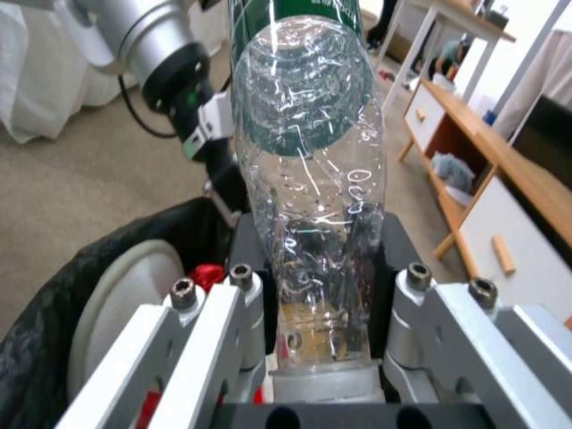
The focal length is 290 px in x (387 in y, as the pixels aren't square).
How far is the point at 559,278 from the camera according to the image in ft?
2.150

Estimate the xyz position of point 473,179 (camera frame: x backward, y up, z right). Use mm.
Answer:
(-1328, 118, 859)

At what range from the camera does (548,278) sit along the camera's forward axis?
678 millimetres

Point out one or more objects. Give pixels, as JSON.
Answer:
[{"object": "clear green-labelled bottle", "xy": [310, 179]}]

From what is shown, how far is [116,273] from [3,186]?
68.9cm

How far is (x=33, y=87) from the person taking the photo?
720 mm

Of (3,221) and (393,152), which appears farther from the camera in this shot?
(393,152)

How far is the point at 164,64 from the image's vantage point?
0.801 feet

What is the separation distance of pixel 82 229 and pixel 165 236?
548mm

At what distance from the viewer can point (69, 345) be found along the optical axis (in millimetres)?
188

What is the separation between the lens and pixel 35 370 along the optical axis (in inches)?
6.44

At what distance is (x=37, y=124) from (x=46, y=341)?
2.670ft

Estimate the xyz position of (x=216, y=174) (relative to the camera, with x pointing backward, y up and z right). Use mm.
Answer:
(-256, 26, -62)

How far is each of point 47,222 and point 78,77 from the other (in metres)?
0.349

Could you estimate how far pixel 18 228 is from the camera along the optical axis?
0.602 meters

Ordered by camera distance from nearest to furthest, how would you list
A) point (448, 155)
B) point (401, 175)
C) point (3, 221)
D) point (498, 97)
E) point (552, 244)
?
point (3, 221) < point (552, 244) < point (448, 155) < point (401, 175) < point (498, 97)

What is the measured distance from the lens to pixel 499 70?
299.9cm

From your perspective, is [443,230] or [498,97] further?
[498,97]
